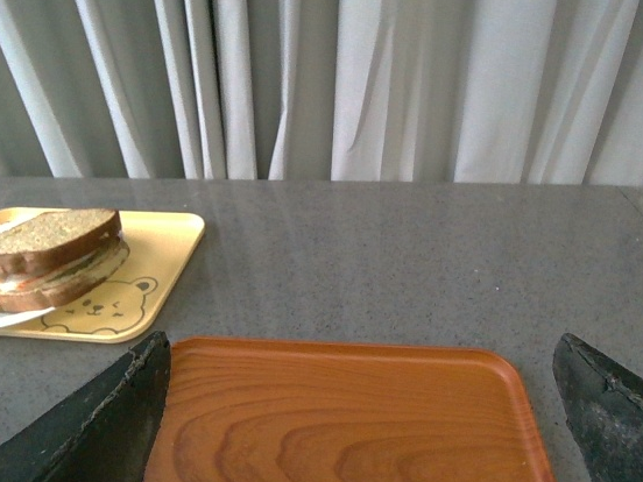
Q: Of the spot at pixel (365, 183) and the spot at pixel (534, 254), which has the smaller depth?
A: The spot at pixel (534, 254) is the nearer one.
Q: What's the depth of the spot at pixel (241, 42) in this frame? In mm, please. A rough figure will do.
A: It's about 591 millimetres away.
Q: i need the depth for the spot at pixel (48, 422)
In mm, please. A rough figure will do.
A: Roughly 71 millimetres from the viewpoint.
